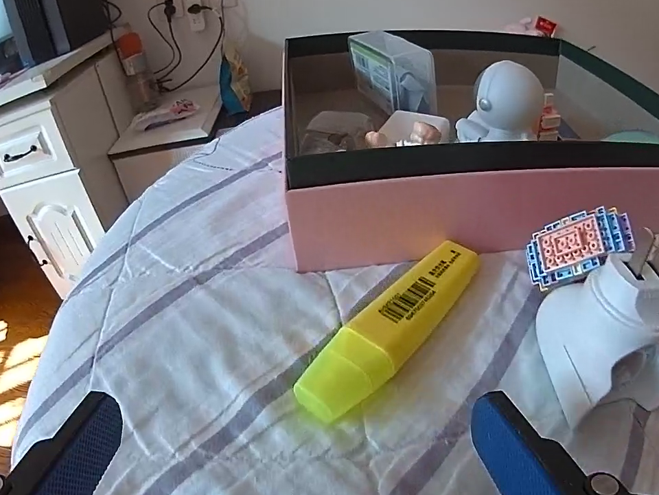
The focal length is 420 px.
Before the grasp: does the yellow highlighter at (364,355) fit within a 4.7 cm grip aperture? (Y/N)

Y.

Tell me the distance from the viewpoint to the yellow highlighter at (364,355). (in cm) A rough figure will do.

14 cm.

